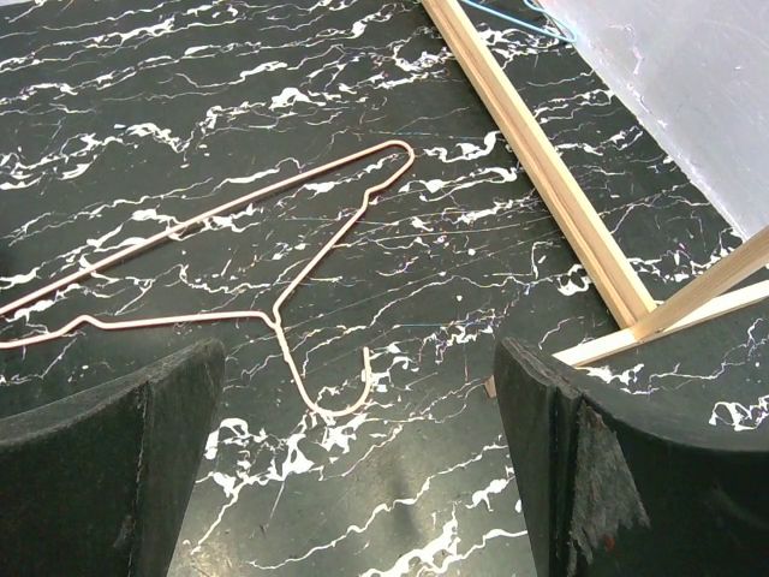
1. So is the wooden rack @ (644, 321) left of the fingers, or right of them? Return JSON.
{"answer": "right"}
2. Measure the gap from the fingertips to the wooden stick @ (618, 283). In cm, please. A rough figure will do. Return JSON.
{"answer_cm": 31}
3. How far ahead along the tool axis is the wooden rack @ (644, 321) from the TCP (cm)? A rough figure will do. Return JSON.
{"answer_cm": 13}
